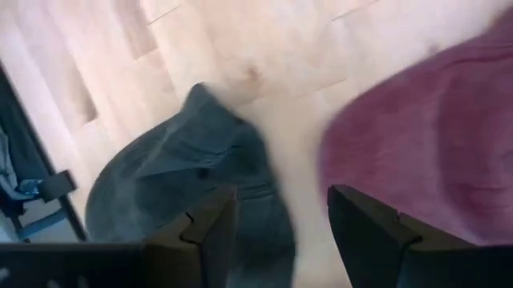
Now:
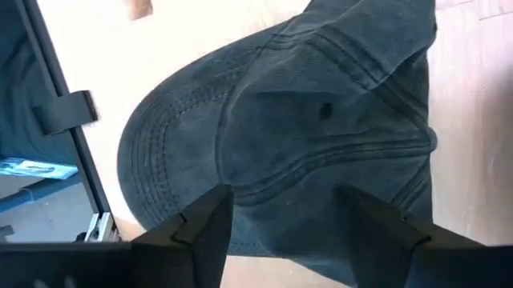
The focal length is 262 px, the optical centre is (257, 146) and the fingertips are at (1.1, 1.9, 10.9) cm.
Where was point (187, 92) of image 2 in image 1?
[120, 170]
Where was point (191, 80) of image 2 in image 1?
[123, 161]
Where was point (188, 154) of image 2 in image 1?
[123, 212]
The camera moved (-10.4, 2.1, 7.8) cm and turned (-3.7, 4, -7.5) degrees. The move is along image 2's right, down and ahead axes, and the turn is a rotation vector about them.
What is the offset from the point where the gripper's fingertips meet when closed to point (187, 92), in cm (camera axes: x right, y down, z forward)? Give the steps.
Same point in image 1: (120, 170)
Lens distortion: small
Without the rotation = (120, 170) rotated by (3.7, -4, 7.5) degrees = (95, 134)
Parallax in x = 95 - 187 = -92 px
Pixels from centre = 95 - 257 = -162 px
Depth = (focal length * move right - pixels from centre * move ahead) / parallax = (262 * (-10.4) - (-162) * 7.8) / (-92) = (-2724.8 - (-1263.6)) / (-92) = -1461.2 / (-92) = 15.9 cm
Right of the camera = (x - centre x) * depth / focal length = (187 - 257) * 15.9 / 262 = -4.2 cm
Down from the camera = (y - centre y) * depth / focal length = (92 - 146) * 15.9 / 262 = -3.3 cm
Offset = (right, down, depth) - fingertips = (-4.2, -3.3, 15.9) - (1.1, 1.9, 10.9) = (-5.3, -5.2, 5.0) cm
If I closed now, would that point be between the fingertips? no
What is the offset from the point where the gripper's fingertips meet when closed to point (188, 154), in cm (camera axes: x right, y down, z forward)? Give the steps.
Same point in image 1: (123, 212)
Lens distortion: small
Without the rotation = (123, 212) rotated by (3.7, -4, 7.5) degrees = (94, 177)
Parallax in x = 94 - 188 = -94 px
Pixels from centre = 94 - 257 = -163 px
Depth = (focal length * move right - pixels from centre * move ahead) / parallax = (262 * (-10.4) - (-163) * 7.8) / (-94) = (-2724.8 - (-1271.4)) / (-94) = -1453.4 / (-94) = 15.5 cm
Right of the camera = (x - centre x) * depth / focal length = (188 - 257) * 15.5 / 262 = -4.1 cm
Down from the camera = (y - centre y) * depth / focal length = (154 - 146) * 15.5 / 262 = 0.5 cm
Offset = (right, down, depth) - fingertips = (-4.1, 0.5, 15.5) - (1.1, 1.9, 10.9) = (-5.2, -1.4, 4.6) cm
If I closed now, would that point be between the fingertips? no
